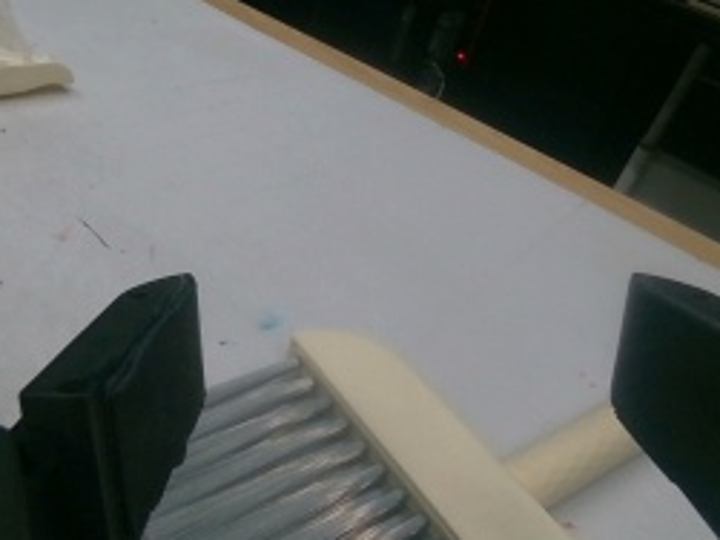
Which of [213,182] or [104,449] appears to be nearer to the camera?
[104,449]

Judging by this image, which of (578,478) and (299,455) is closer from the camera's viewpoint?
(299,455)

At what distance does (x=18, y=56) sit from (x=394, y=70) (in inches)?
62.83

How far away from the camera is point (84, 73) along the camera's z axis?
0.391m

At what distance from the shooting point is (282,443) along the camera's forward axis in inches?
7.90

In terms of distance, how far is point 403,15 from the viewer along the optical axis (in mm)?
1745

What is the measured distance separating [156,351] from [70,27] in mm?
445

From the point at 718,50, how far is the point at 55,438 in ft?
4.297

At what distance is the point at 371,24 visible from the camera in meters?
1.663

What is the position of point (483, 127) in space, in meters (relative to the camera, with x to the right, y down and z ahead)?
(0.108, -0.124, 0.552)

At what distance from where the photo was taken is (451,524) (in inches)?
7.19

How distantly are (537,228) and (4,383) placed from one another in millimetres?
292

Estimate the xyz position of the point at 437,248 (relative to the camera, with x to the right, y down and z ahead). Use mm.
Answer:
(41, -11, 328)

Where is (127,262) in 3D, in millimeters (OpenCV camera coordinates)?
(-95, -3, 254)

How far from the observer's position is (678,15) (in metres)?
1.119

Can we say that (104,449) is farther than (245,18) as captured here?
No

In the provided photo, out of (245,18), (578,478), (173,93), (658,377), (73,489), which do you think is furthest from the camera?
(245,18)

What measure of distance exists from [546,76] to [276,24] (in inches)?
52.89

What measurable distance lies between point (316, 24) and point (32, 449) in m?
1.572

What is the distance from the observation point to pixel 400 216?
344 millimetres

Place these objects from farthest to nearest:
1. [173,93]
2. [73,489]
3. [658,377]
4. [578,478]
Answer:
[173,93], [578,478], [658,377], [73,489]

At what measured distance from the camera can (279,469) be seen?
0.635ft

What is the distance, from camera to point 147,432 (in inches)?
2.95
